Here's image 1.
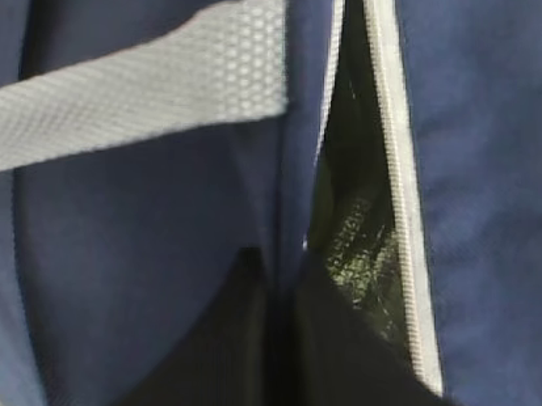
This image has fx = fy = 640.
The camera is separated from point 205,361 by eight centimetres.
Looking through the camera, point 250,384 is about eight centimetres away.
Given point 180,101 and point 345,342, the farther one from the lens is point 180,101.
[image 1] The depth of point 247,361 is eight centimetres.
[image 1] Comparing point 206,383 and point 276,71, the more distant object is point 276,71.
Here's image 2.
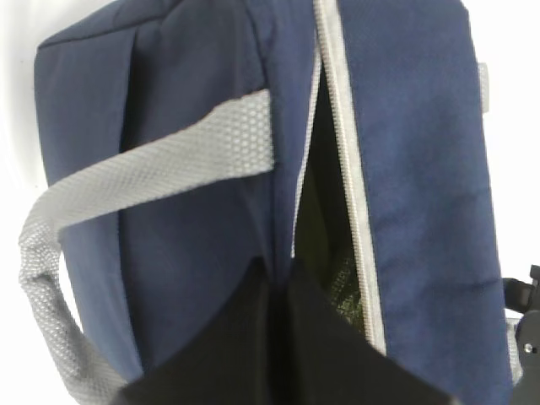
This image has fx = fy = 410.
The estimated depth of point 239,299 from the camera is nine centimetres.
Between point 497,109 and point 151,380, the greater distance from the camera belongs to point 497,109.
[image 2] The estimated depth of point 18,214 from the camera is twenty-nine centimetres.
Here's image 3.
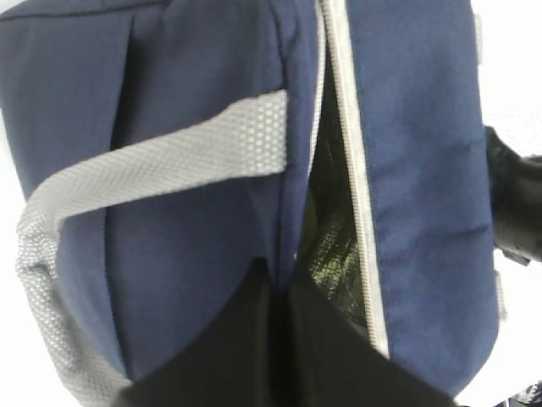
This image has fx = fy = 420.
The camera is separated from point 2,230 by twenty-eight centimetres.
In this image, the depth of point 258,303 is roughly nine centimetres.
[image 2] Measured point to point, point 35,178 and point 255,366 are twenty-eight centimetres apart.
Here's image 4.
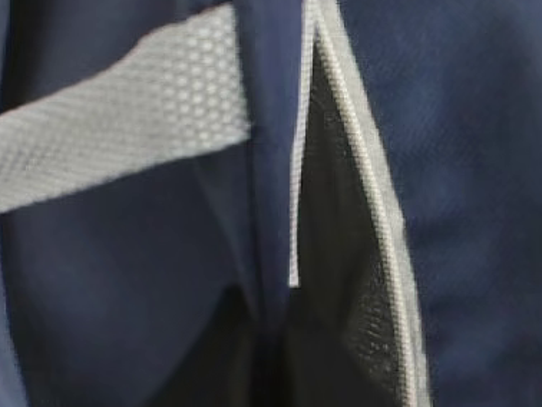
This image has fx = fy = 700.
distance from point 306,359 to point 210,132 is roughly four centimetres
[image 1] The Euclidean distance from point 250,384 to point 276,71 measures five centimetres.
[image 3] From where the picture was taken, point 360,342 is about eight centimetres away.
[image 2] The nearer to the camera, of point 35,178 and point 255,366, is point 255,366.
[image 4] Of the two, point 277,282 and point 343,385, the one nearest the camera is point 343,385.
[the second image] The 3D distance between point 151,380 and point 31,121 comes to twenty-eight centimetres.
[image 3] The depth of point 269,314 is nine centimetres.
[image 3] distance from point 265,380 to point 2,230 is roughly twenty-eight centimetres
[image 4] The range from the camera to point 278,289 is eleven centimetres.
